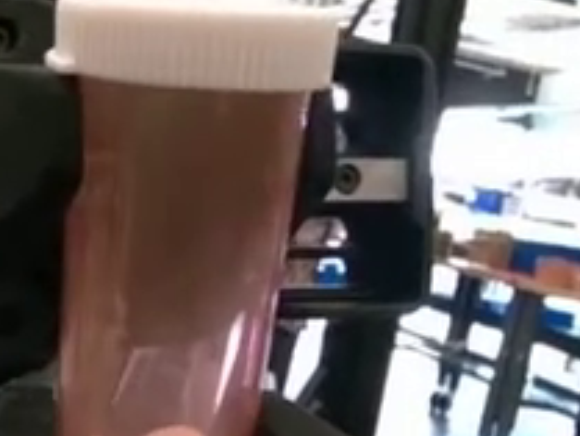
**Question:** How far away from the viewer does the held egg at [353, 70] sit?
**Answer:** not found

